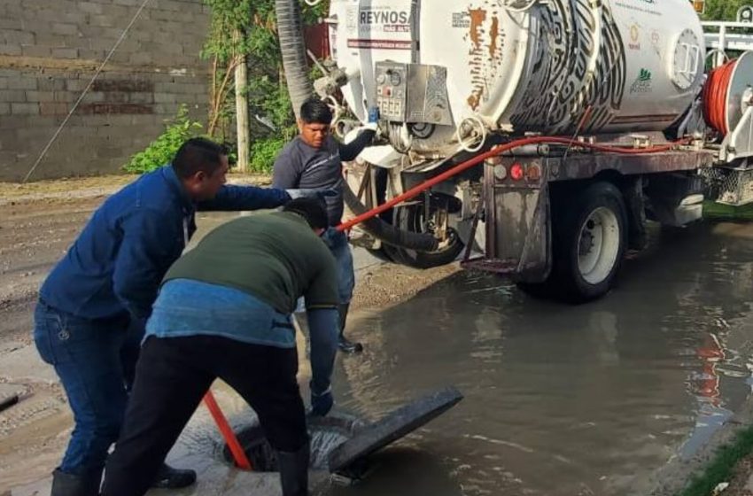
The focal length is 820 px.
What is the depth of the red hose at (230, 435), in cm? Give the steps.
Opposite edges: (207, 391), (248, 470)
Physical size ≈ 42.0 cm
Size in pixels = sqrt((248 - 207)^2 + (470 - 391)^2) = 89 px
Distance = focal length * physical size / size in pixels = 820 * 42.0 / 89 = 387.0 cm
